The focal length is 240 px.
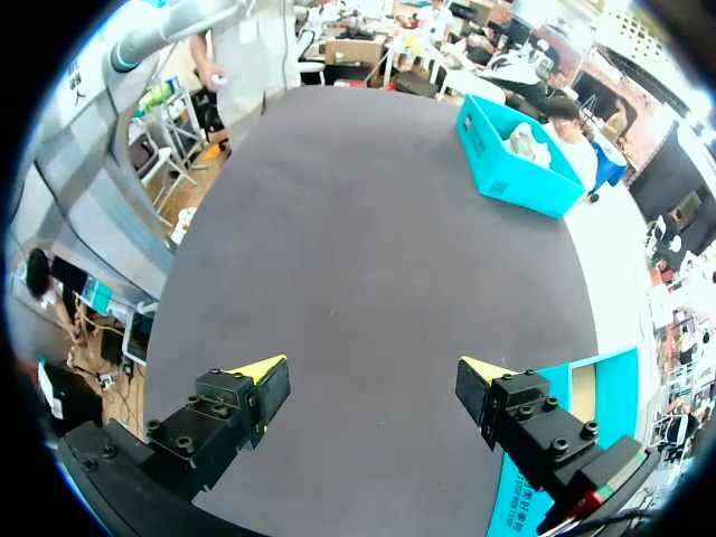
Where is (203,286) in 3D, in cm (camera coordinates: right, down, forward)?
(-30.0, 2.1, 33.5)

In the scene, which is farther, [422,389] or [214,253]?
[214,253]

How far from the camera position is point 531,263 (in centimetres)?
43.6

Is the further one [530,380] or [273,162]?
[273,162]

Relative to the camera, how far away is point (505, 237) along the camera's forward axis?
0.46 metres

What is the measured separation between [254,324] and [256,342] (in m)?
0.03

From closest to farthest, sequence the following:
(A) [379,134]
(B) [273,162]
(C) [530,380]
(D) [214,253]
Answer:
1. (C) [530,380]
2. (D) [214,253]
3. (B) [273,162]
4. (A) [379,134]

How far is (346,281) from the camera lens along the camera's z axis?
372mm

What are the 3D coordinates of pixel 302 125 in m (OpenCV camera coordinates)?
(-0.207, -0.433, 0.562)

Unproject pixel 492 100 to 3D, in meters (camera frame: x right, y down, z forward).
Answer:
(0.805, -1.186, 1.115)

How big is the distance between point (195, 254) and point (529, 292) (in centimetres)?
66.8

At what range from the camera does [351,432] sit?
274mm

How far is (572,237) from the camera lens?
506 millimetres

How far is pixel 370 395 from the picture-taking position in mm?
302

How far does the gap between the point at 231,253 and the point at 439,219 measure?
0.40 m

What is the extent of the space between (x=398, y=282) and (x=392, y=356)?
4.70 inches

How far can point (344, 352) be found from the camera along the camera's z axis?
1.062 feet

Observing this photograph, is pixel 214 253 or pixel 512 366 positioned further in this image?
pixel 214 253

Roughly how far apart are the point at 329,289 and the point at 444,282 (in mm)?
193

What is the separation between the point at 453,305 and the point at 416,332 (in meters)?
0.08

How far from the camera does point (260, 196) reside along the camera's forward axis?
1.415ft

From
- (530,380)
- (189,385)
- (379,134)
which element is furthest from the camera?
(379,134)

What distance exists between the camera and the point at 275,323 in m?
0.33
